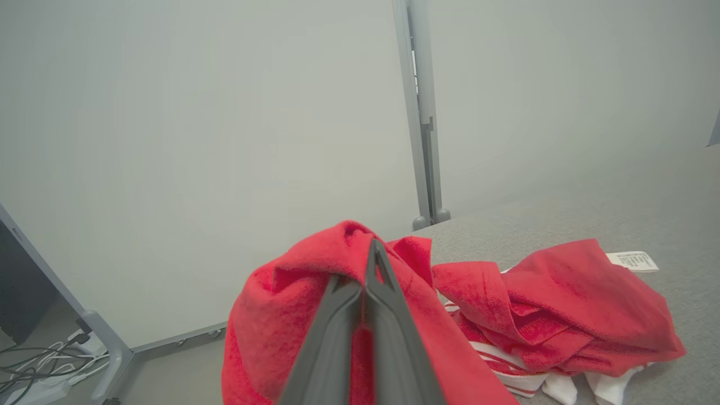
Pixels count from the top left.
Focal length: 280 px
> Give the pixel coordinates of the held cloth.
<269, 321>
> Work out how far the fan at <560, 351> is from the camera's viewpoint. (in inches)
not in this picture
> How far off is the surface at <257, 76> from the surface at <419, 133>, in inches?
15.9 inches
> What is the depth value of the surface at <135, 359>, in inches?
34.4 inches
